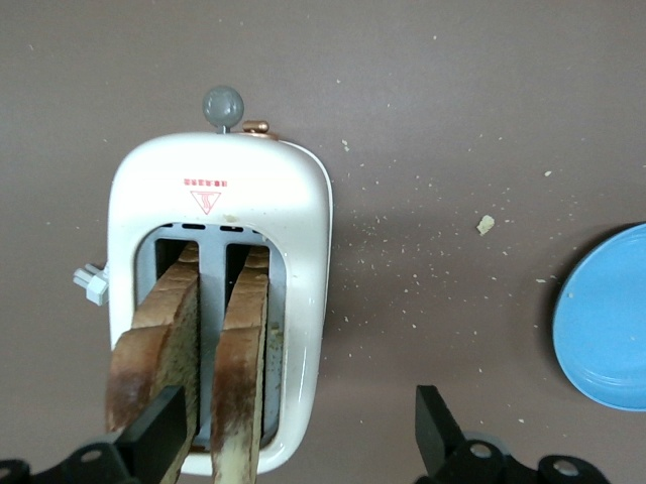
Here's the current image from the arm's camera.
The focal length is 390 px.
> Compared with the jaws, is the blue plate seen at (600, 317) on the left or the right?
Right
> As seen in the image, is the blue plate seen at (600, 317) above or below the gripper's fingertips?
Above
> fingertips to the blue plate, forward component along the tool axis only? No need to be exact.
23cm
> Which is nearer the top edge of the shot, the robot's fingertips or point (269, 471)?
The robot's fingertips
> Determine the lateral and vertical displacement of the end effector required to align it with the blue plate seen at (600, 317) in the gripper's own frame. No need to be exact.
Right 29cm, down 3cm
